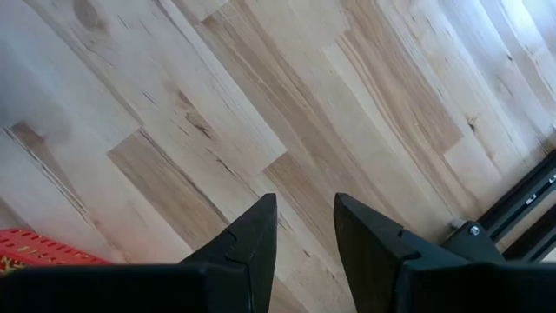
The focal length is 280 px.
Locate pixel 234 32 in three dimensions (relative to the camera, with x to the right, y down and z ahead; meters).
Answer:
(-0.045, -0.117, 0.264)

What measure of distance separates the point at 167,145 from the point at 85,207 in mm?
91

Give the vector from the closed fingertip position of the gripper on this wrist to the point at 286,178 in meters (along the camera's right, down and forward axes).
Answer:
(-0.007, 0.003, 0.172)

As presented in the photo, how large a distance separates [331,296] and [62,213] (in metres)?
0.271

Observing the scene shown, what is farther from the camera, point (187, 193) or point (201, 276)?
point (187, 193)

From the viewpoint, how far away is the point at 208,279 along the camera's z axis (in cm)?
3.4

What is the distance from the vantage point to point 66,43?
0.241 meters

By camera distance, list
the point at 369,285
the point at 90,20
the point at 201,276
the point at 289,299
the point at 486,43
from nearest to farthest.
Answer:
1. the point at 201,276
2. the point at 369,285
3. the point at 90,20
4. the point at 289,299
5. the point at 486,43

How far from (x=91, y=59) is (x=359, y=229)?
0.895 ft

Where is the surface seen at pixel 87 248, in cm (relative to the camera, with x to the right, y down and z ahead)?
(-17.8, 8.3, 25.4)

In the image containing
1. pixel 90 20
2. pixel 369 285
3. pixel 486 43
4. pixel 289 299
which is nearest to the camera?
pixel 369 285

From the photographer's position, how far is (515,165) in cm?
32.6

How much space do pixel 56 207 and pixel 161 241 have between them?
0.095 metres

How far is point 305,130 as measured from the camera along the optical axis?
28.2 cm

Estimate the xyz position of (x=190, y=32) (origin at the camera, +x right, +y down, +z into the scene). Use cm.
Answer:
(-8.5, -11.4, 25.8)

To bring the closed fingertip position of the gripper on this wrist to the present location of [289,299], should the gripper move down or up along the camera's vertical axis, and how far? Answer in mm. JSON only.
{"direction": "down", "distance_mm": 129}

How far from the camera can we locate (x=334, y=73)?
11.14 inches

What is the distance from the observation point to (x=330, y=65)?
28.2 centimetres

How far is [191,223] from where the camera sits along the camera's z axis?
0.268 metres

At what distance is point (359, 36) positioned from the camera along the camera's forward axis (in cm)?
28.5

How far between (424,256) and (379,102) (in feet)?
0.836

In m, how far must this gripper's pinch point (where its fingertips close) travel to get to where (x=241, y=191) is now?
0.174

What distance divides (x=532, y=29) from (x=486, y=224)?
8.93 inches

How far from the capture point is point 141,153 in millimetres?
257

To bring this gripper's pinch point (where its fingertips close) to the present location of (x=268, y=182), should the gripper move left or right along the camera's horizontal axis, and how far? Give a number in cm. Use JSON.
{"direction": "left", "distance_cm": 2.5}

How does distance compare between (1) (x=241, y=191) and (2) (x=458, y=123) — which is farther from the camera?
(2) (x=458, y=123)

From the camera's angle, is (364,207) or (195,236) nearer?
(364,207)
